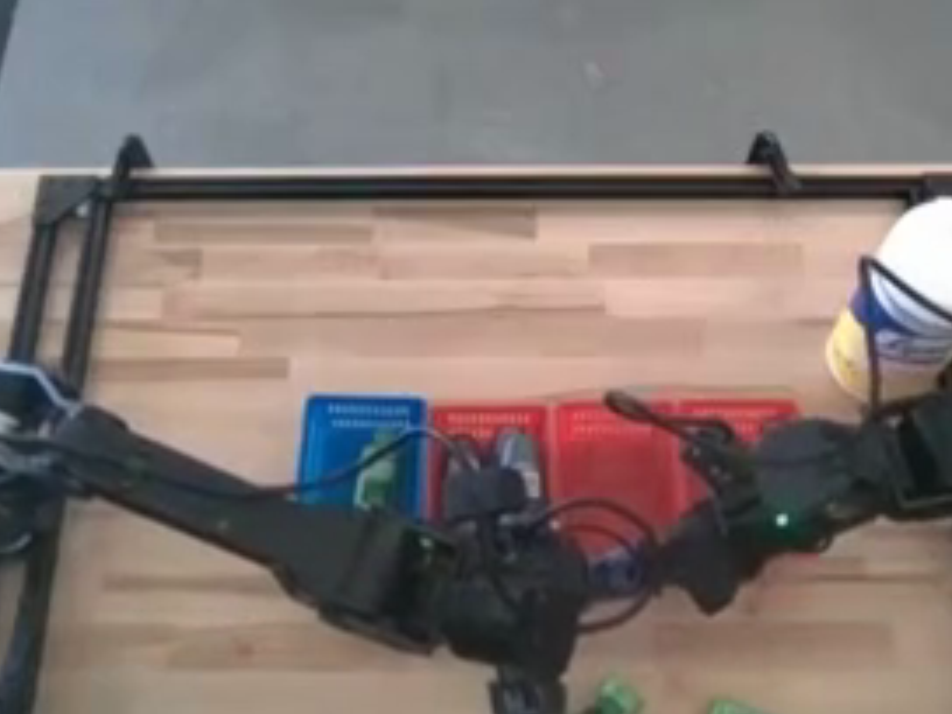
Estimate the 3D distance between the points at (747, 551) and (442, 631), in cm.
24.0
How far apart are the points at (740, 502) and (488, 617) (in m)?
0.227
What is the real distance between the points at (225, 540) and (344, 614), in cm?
8.6
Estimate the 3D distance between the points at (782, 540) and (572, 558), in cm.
15.3
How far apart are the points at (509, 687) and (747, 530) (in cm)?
20.4
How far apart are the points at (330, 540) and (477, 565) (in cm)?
13.2
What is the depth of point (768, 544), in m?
0.792
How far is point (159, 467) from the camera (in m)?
0.663
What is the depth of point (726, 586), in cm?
74.3
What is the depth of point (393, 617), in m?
0.720
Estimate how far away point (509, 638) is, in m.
0.665
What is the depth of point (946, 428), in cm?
73.5
